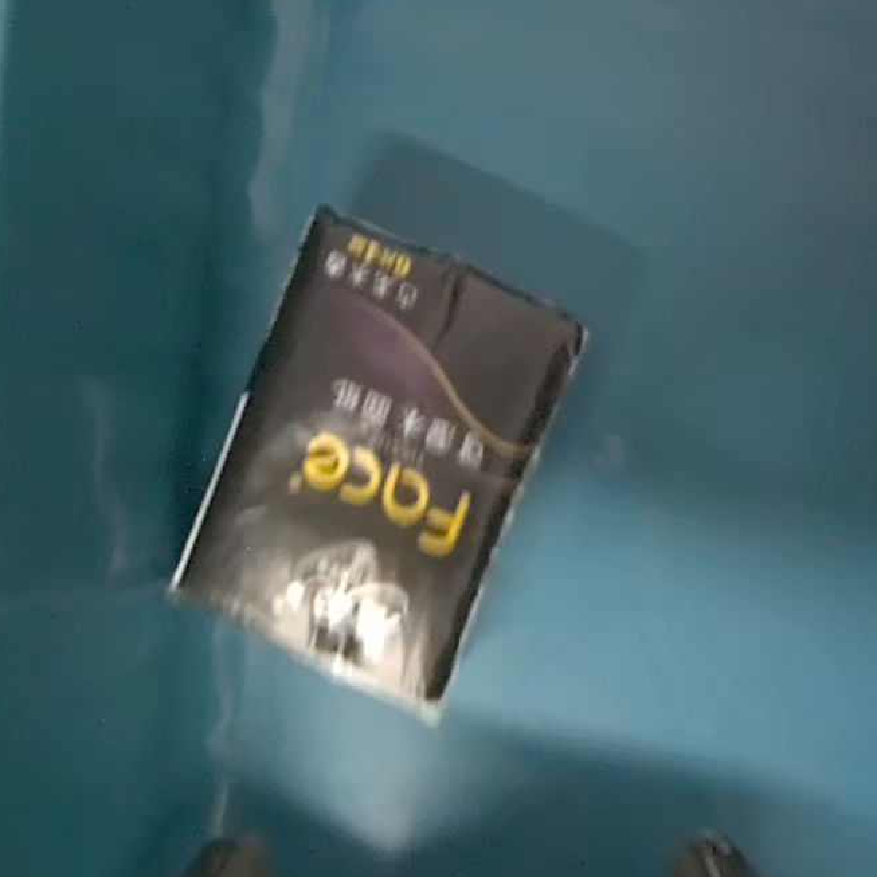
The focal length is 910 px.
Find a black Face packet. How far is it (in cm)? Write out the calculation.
Location: (411, 364)
Endpoints: (299, 657), (456, 260)
Size in pixels = √((456 − 299)² + (657 − 260)²) = 427 px
True size ≈ 6.3 cm
Distance = focal length × true size / size in pixels = 910 × 6.3 / 427 = 13.4 cm
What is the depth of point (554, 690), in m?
0.162
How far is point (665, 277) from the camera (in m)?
0.161
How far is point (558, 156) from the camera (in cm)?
16.5
